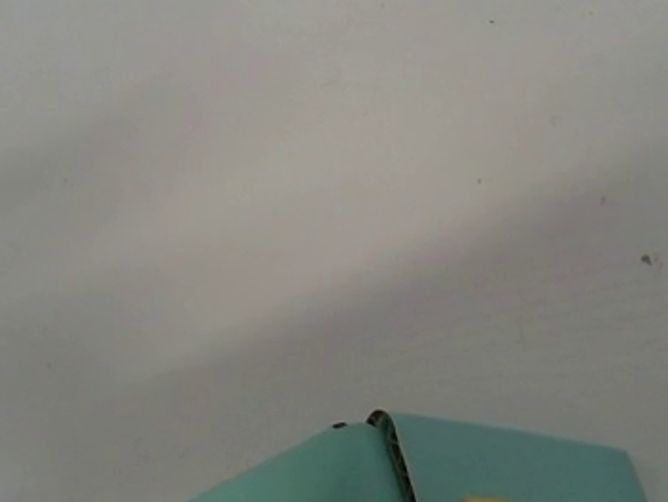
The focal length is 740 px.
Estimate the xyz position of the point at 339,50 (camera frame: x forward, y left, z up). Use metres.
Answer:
(0.270, -0.002, 0.073)

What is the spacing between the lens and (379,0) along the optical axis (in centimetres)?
26.4

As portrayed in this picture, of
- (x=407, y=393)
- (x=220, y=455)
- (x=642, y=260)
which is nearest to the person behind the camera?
(x=642, y=260)

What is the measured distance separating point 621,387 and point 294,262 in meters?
0.12

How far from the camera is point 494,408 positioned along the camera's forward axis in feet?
0.64

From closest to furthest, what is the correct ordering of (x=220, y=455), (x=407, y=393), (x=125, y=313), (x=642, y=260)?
(x=642, y=260) → (x=407, y=393) → (x=220, y=455) → (x=125, y=313)

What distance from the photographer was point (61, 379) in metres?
0.32

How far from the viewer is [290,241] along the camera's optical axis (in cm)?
25.8

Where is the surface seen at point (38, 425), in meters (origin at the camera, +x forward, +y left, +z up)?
(0.319, 0.126, -0.075)

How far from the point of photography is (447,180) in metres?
0.23

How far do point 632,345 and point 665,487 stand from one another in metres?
0.03

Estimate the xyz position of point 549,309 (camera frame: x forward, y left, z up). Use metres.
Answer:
(0.194, -0.057, -0.016)

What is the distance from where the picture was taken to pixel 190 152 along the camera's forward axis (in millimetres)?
307

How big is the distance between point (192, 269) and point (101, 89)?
129 mm

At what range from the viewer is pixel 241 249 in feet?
0.90

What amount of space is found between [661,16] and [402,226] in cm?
9.4

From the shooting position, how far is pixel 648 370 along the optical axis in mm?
174

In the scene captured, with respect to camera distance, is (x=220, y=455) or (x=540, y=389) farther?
(x=220, y=455)

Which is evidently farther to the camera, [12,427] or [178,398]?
[12,427]

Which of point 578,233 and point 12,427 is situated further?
point 12,427

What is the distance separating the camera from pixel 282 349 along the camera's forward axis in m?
0.25

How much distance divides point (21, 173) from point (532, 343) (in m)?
0.29

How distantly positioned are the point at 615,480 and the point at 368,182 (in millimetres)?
121
